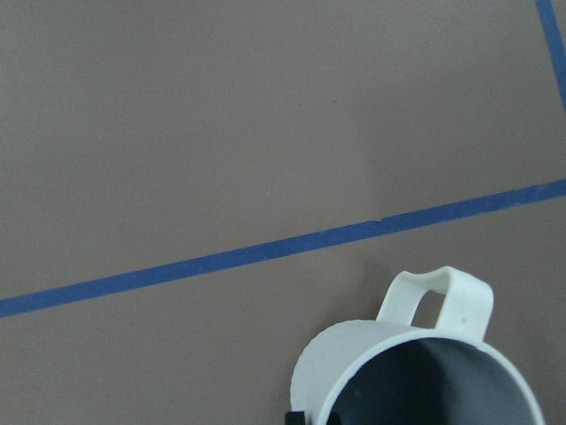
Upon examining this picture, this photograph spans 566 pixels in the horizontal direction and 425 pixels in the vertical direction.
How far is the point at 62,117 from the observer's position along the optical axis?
0.248 metres

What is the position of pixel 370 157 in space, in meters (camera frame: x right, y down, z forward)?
(0.053, -0.035, 0.249)

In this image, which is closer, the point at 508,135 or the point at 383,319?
the point at 383,319

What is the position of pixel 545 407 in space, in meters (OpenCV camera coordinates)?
(0.153, 0.113, 0.239)

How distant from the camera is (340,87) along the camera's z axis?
252 millimetres

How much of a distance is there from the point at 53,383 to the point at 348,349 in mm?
178

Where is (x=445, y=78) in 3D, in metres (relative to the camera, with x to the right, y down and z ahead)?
(0.099, -0.084, 0.253)

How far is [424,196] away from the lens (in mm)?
247

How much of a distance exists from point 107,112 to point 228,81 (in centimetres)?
7.6

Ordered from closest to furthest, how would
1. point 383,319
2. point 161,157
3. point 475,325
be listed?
point 475,325 → point 383,319 → point 161,157

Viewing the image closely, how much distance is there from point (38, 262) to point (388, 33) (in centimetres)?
25.2

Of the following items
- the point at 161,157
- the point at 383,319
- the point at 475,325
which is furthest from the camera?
the point at 161,157

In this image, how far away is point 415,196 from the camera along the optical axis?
24.7 centimetres

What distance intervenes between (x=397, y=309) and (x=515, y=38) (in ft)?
0.605

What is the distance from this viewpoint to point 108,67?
25.1cm

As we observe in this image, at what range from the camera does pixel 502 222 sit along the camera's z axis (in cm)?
24.6

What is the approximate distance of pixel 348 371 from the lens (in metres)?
0.150

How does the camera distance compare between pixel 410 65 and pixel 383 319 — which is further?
pixel 410 65

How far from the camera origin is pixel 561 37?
0.839ft

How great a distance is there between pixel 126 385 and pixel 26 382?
2.28 inches

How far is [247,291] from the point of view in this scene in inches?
9.52

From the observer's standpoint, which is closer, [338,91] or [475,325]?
[475,325]

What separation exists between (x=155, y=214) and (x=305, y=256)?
9.3 cm
